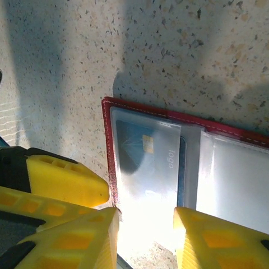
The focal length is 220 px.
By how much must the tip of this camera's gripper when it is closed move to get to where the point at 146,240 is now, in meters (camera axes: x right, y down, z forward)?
(0.006, 0.057, 0.098)

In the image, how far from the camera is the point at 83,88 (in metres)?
0.187

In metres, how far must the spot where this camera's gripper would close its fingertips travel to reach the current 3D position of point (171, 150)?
0.039

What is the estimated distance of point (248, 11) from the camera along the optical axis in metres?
0.082

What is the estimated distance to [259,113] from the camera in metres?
0.090

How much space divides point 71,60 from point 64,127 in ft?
0.267

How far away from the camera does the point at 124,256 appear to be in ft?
0.781

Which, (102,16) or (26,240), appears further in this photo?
(102,16)

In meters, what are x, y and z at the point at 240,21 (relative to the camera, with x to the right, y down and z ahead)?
(0.042, -0.045, 0.084)

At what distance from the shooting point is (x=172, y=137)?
11.4 cm

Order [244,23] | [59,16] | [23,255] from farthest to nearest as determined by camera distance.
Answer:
[59,16]
[244,23]
[23,255]

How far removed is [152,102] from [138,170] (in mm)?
45

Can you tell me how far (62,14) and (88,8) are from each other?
1.52 inches

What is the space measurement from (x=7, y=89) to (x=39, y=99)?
128 mm

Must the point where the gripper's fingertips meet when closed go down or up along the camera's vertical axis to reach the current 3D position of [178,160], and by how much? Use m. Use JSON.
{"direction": "up", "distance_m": 0.022}

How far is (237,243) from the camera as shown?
62 millimetres

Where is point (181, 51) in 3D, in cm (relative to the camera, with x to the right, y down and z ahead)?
(2.3, -4.1, 10.8)

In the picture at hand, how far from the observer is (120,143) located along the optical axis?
0.151 metres

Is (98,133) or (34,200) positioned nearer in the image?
(34,200)

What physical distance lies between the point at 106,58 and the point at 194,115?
0.076 m

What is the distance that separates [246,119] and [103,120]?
11.4 centimetres

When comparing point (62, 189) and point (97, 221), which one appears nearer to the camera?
point (97, 221)

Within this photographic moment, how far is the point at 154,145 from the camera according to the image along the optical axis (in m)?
0.125

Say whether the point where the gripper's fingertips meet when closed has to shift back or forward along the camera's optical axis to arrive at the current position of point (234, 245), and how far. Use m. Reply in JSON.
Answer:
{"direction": "back", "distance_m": 0.030}

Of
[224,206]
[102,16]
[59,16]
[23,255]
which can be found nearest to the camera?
[23,255]

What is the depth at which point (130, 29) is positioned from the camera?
0.128m

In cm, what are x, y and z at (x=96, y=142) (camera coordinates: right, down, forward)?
(-3.5, 0.7, 20.1)
